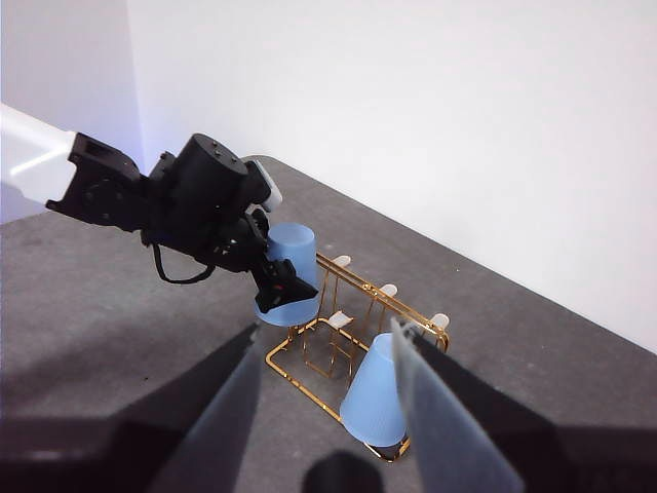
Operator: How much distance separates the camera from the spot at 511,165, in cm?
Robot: About 80.7 cm from the camera.
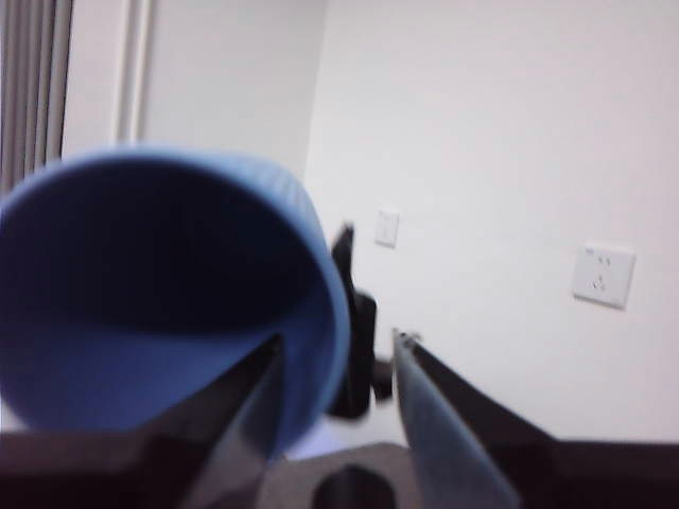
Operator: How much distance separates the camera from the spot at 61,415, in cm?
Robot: About 10.8 cm from the camera.
